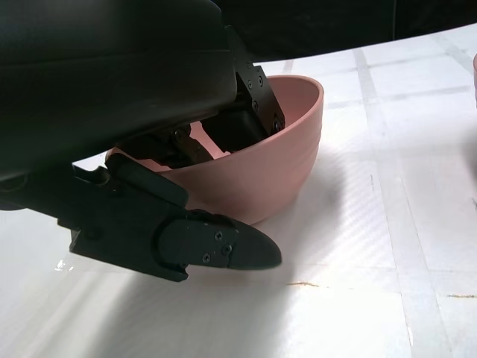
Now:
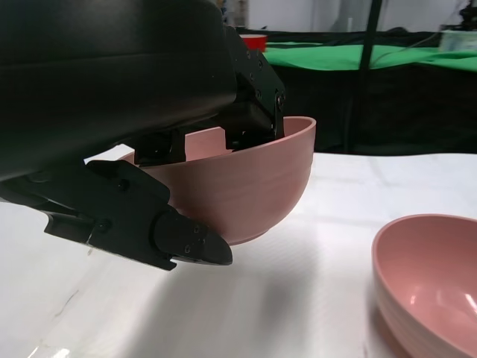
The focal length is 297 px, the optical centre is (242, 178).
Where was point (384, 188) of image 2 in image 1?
[461, 59]
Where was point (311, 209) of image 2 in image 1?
[370, 96]
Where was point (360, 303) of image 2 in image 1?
[458, 168]
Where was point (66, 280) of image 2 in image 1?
hidden
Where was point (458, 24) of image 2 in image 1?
out of view
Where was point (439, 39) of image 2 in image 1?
out of view
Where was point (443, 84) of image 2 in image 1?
out of view
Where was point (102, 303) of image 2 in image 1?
hidden
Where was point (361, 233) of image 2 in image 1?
[442, 105]
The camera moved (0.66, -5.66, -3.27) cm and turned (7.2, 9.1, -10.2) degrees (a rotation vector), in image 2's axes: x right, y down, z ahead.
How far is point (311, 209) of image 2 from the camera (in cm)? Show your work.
In image 1: (370, 96)
Lens distortion: small
Corrected for the turn = (370, 96) rotated by (-7.2, -9.1, 10.2) degrees = (324, 156)
Parallax in y = 156 - 209 = -53 px
Pixels from centre = 156 - 178 = -22 px
Depth = (focal length · move down - pixels from centre · move ahead) / parallax = (297 · (-5.66) - (-22) · (-3.27)) / (-53) = (-1681.02 - 71.94) / (-53) = -1752.96 / (-53) = 33.1 cm
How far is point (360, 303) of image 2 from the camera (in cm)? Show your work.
In image 1: (458, 168)
Lens distortion: small
Corrected for the turn = (458, 168) rotated by (-7.2, -9.1, 10.2) degrees = (390, 236)
Parallax in y = 236 - 303 = -67 px
Pixels from centre = 236 - 178 = 58 px
Depth = (focal length · move down - pixels from centre · move ahead) / parallax = (297 · (-5.66) - 58 · (-3.27)) / (-67) = (-1681.02 - (-189.66)) / (-67) = -1491.36 / (-67) = 22.3 cm
